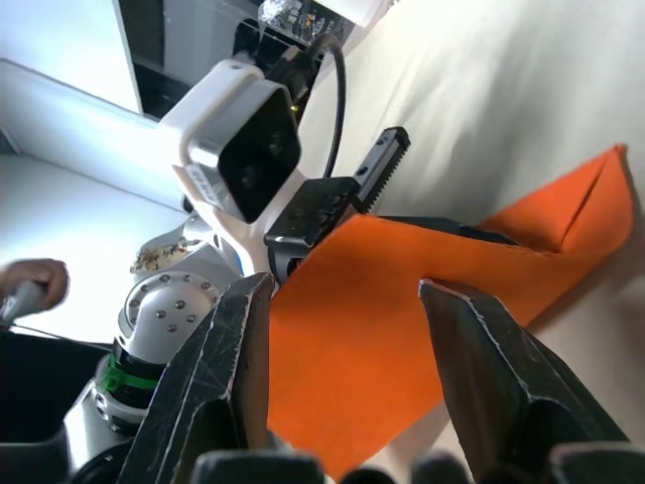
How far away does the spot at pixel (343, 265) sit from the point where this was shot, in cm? 11.3 cm
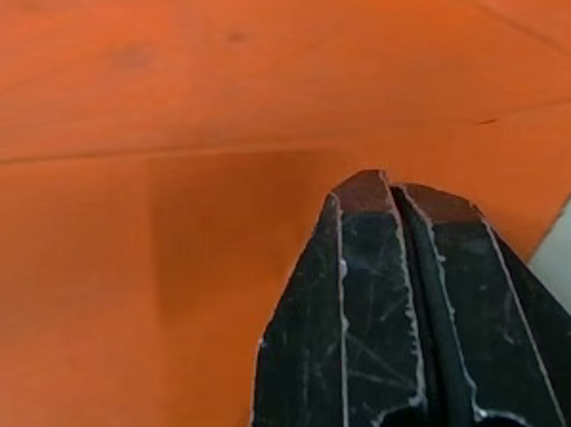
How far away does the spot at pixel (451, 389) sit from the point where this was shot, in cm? 6.3 cm
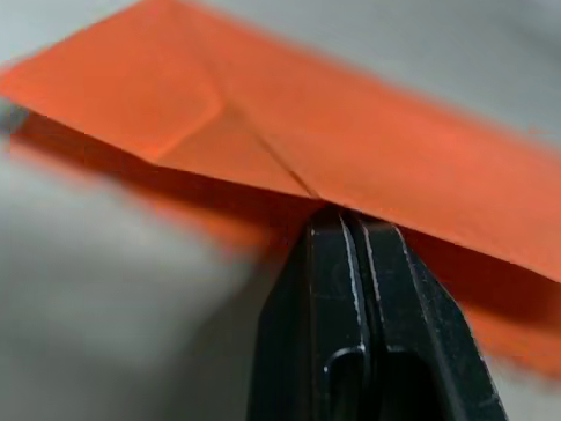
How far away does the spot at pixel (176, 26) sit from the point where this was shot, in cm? 12.8 cm
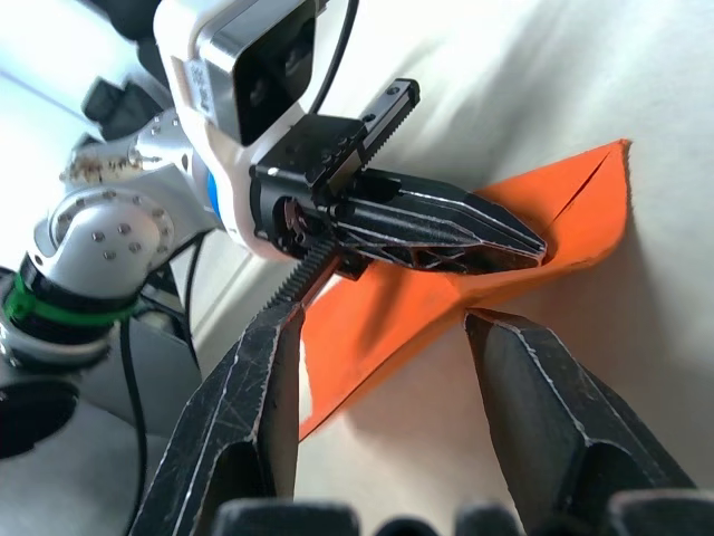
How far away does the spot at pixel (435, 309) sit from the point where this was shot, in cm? 10.9 cm
